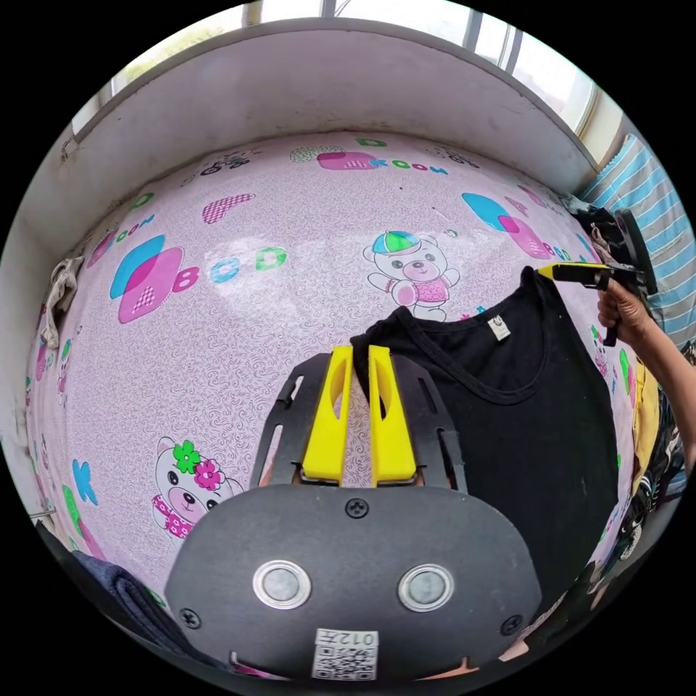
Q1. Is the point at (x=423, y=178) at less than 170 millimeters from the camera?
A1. No.

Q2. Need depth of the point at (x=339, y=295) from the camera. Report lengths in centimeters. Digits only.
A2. 19.3

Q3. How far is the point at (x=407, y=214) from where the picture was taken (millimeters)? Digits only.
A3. 247

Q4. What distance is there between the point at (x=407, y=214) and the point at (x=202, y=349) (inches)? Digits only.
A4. 12.2

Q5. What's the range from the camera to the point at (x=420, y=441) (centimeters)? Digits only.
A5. 6.9

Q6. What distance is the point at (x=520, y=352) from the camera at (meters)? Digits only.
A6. 0.179

